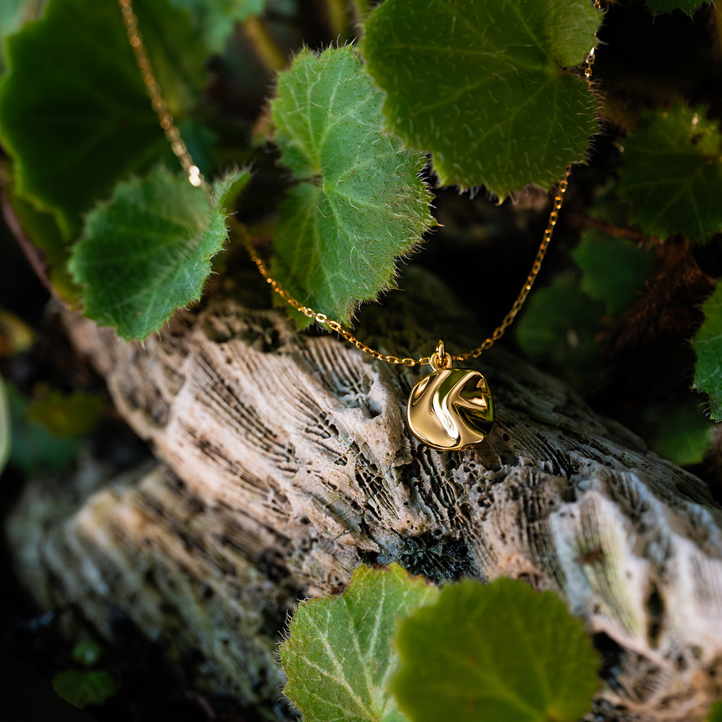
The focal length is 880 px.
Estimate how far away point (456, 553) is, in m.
0.119
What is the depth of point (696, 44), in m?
0.146
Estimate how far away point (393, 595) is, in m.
0.114
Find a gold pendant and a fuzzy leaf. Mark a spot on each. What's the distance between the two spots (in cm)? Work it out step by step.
Gold pendant: at (450, 405), depth ≈ 11.9 cm
Fuzzy leaf: at (342, 185), depth ≈ 13.0 cm
Offset in the image plane ≈ 3.5 cm
Depth offset = 13.0 − 11.9 = 1.1 cm
Straight-line distance = √(offset in the image plane² + depth offset²) = √(3.5² + 1.1²) = 3.7 cm
